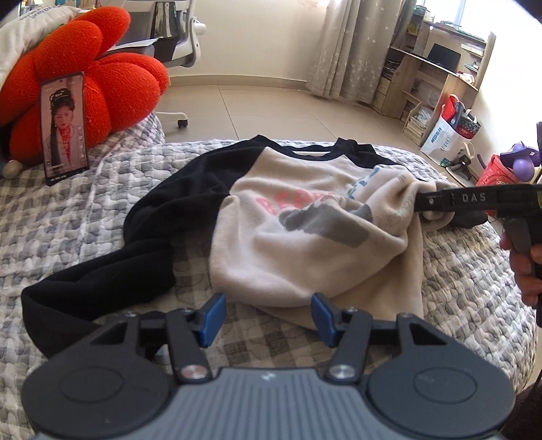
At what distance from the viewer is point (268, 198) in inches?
11.16

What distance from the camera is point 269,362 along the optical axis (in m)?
0.17

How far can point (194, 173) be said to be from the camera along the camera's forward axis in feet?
0.88

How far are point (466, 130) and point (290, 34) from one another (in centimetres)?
162.8

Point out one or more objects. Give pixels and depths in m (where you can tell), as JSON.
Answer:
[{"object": "quilted bed cover", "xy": [112, 203], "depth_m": 0.247}, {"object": "sweatshirt", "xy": [305, 217]}, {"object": "white bag", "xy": [444, 139], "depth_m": 1.401}]

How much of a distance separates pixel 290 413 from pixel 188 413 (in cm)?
2.3

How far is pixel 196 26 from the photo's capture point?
0.78 metres

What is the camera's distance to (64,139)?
25.5cm

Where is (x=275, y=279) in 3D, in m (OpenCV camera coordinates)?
(0.005, 0.028, 0.172)

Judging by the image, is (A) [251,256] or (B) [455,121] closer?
(A) [251,256]

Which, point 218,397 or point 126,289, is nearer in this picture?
point 218,397

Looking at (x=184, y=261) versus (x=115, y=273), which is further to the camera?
(x=184, y=261)

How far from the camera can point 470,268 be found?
0.27m

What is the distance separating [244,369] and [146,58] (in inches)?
22.08

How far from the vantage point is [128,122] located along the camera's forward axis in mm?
348

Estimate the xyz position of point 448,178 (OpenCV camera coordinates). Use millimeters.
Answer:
(1281, -426, 1423)

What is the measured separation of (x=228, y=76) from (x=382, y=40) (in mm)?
1451

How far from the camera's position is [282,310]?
190 millimetres
